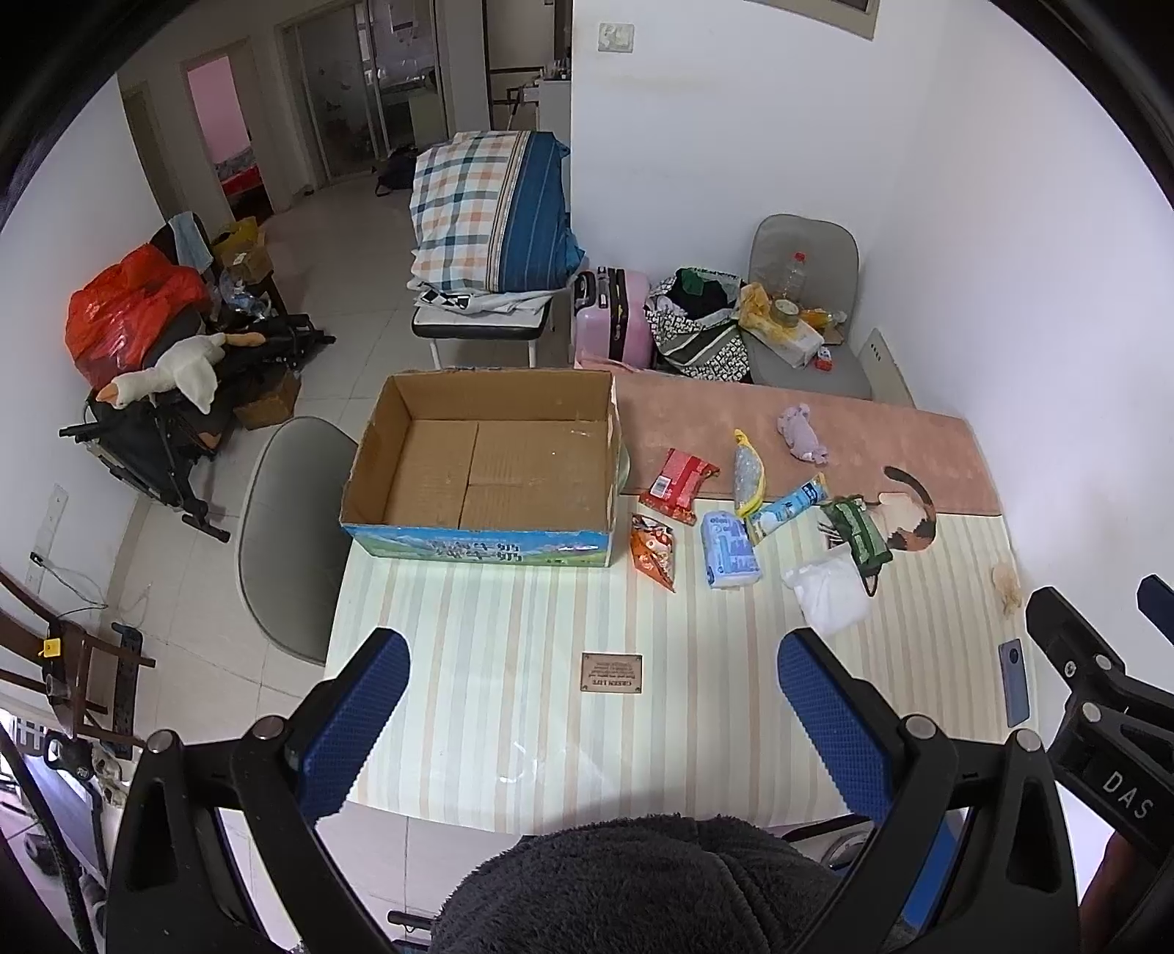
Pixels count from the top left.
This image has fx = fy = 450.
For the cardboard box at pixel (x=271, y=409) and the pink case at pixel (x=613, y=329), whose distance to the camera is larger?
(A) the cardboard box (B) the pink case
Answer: A
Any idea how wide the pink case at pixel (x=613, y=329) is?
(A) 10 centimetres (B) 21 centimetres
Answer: B
